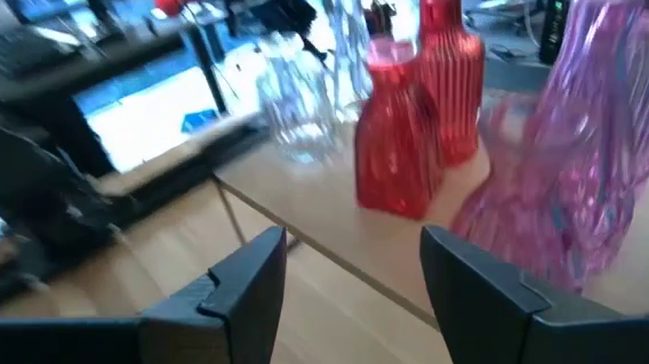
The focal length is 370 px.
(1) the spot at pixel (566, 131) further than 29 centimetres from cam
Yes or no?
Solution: No
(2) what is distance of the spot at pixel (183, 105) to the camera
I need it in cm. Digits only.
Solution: 287.0
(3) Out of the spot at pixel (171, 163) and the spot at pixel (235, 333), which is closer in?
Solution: spot at pixel (235, 333)
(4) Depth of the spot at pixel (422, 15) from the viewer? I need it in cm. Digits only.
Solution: 24.9
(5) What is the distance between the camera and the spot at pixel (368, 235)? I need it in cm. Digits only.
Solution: 25.2
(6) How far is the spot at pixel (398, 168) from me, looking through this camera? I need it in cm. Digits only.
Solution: 23.4
